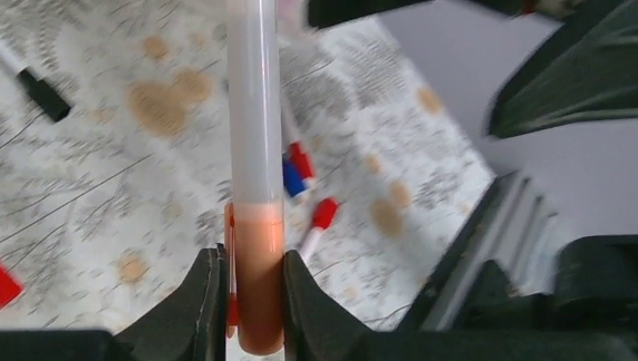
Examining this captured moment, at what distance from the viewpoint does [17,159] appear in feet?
0.802

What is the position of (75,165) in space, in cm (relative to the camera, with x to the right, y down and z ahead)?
(-14.2, -0.9, 26.5)

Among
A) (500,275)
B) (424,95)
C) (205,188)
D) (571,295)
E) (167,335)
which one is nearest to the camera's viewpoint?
(167,335)

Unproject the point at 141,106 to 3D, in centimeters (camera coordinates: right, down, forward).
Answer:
(-12.1, -5.1, 31.6)

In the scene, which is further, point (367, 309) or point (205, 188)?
point (367, 309)

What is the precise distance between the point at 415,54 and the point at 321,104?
0.234 metres

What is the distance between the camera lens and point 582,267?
0.358 metres

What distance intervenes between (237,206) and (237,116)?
0.083 feet

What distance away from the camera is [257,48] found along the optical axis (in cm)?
13.2

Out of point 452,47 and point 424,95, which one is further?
point 452,47

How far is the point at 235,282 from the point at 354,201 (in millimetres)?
289

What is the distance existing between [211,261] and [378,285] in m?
0.281

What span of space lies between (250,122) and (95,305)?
0.545 feet

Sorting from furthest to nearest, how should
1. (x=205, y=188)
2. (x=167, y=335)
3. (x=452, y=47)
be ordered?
1. (x=452, y=47)
2. (x=205, y=188)
3. (x=167, y=335)

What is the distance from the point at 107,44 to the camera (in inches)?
12.66

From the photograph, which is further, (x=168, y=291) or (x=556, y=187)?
(x=556, y=187)

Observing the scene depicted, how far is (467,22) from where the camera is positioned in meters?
0.634

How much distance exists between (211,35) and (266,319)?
12.61 inches

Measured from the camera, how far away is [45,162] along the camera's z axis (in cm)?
25.4

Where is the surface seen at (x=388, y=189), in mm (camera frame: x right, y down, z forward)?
(63, 9, 459)

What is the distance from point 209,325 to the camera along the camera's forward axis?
0.084 m

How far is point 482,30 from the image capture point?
62.9 cm

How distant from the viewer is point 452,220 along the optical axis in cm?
51.0
